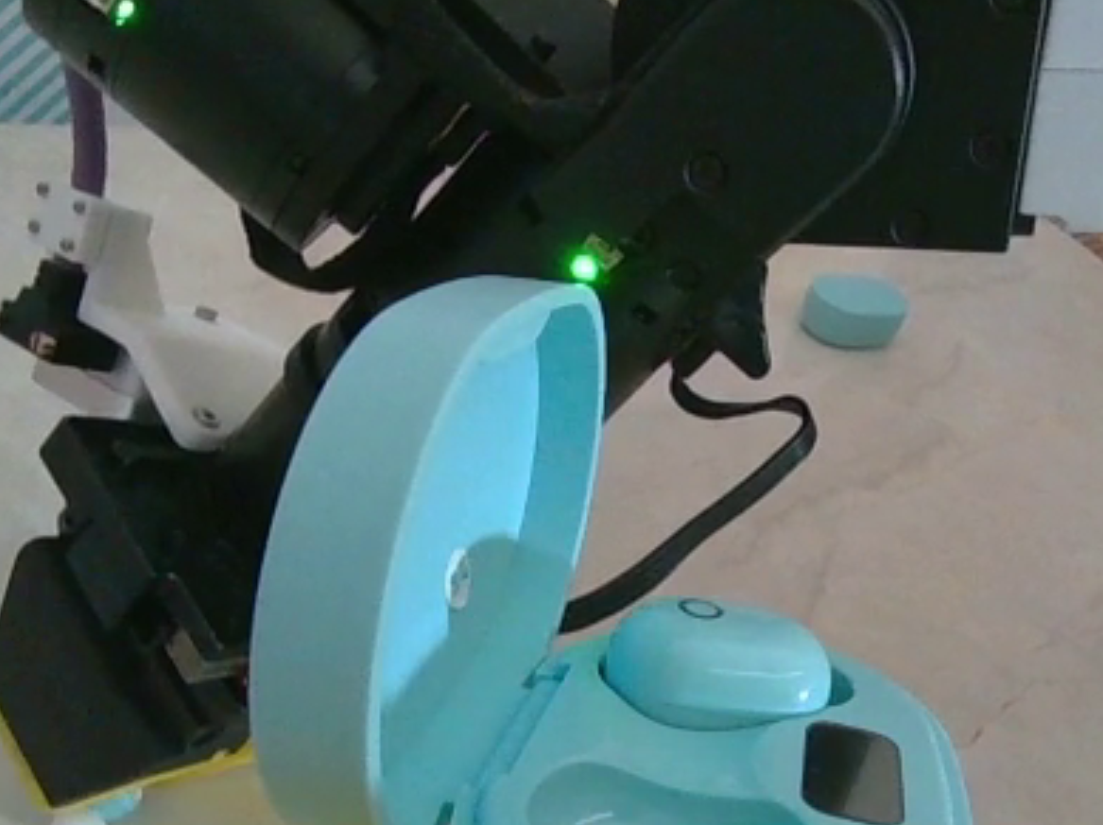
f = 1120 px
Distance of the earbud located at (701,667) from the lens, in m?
The camera is 0.097 m from the earbud located at (701,667).

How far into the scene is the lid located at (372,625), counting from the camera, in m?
About 0.062 m from the camera.

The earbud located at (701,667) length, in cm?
Roughly 2.0 cm.

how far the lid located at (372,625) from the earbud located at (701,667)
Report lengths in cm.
approx 4.0 cm

